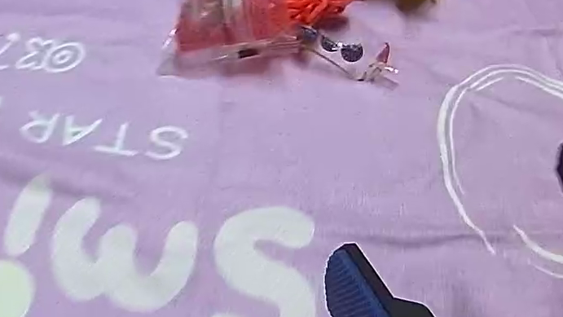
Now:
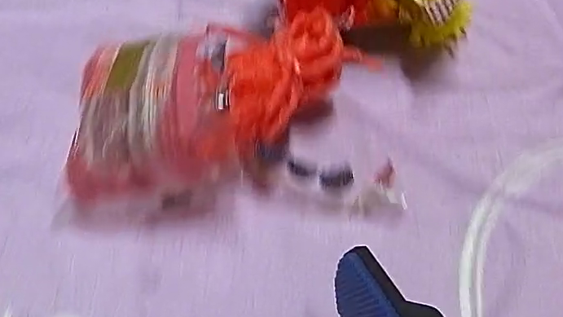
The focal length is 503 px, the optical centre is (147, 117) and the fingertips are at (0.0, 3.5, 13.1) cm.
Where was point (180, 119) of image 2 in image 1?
out of view
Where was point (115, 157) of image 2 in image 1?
[212, 19]
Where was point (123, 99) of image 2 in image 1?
out of view
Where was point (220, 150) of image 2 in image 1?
[280, 22]
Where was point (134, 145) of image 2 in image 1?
[227, 10]
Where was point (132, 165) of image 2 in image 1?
[224, 24]
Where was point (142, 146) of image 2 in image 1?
[232, 12]
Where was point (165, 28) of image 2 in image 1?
out of view
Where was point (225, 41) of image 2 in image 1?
out of view
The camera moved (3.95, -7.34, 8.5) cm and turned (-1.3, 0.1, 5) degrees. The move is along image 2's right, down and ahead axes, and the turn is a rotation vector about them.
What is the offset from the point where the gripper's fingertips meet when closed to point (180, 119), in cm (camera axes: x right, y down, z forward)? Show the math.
Same point in image 1: out of view, so can't triangulate
Depth by eye ≈ 16.2 cm
Right of the camera = (x - centre x) × depth / focal length = (180 - 147) × 16.2 / 503 = 1.1 cm
Down from the camera = (y - centre y) × depth / focal length = (119 - 117) × 16.2 / 503 = 0.1 cm
From the fingertips = (right, down, depth) - fingertips = (1.1, 0.1, 16.2) - (0.0, 3.5, 13.1) = (1.1, -3.4, 3.1) cm
Between the fingers? no
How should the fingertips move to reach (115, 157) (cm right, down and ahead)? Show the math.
Same point in image 1: (212, 19)
Lens distortion: small
Without the rotation = (212, 19) rotated by (1.3, -0.1, -5) degrees = (202, 2)
Shift in y = 2 - 157 = -155 px
Pixels from centre = 2 - 117 = -115 px
Depth = (focal length × move down - pixels from centre × move ahead) / shift = (503 × (-7.34) - (-115) × 8.5) / (-155) = (-3692.02 - (-977.5)) / (-155) = -2714.52 / (-155) = 17.5 cm
Right of the camera = (x - centre x) × depth / focal length = (115 - 147) × 17.5 / 503 = -1.1 cm
Down from the camera = (y - centre y) × depth / focal length = (157 - 117) × 17.5 / 503 = 1.4 cm
From the fingertips = (right, down, depth) - fingertips = (-1.1, 1.4, 17.5) - (0.0, 3.5, 13.1) = (-1.1, -2.1, 4.4) cm
Between the fingers? no
